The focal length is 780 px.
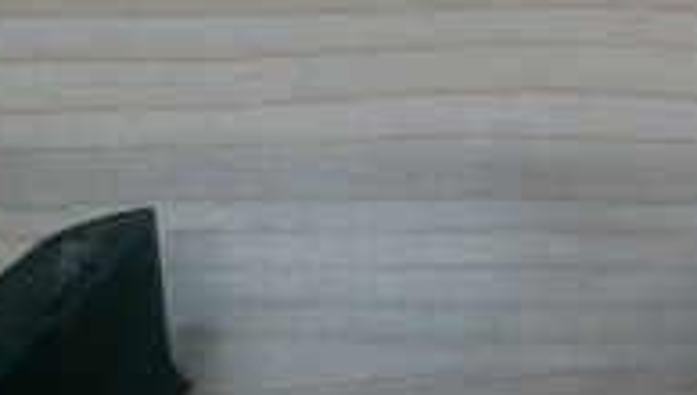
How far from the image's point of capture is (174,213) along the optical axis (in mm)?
114

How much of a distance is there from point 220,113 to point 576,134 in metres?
0.05

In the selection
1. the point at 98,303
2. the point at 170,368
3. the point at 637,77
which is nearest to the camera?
the point at 98,303

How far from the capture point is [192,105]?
0.12 m

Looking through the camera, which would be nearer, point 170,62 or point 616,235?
point 616,235

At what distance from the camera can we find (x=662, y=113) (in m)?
0.12

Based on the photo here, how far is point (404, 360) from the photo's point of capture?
101 mm

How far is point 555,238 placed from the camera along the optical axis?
0.11m

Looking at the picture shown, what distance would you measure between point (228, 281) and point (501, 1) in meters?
0.06

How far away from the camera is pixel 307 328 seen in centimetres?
10.4

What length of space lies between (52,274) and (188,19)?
0.07 meters

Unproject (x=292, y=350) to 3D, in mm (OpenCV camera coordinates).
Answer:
(-7, 20, 103)

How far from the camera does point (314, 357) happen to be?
0.10 meters

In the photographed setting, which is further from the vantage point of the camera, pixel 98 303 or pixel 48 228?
pixel 48 228

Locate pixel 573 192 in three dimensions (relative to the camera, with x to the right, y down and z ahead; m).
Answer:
(0.033, -0.001, 0.111)

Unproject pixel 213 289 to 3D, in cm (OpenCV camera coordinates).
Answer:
(-1.8, 1.3, 10.8)

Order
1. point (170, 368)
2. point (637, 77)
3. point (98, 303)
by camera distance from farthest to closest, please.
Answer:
point (637, 77) → point (170, 368) → point (98, 303)

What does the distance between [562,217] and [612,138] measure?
1.6cm

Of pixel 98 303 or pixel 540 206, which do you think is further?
pixel 540 206

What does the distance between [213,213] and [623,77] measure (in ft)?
0.22

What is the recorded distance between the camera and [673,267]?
0.10 m

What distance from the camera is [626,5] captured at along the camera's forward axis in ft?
0.41
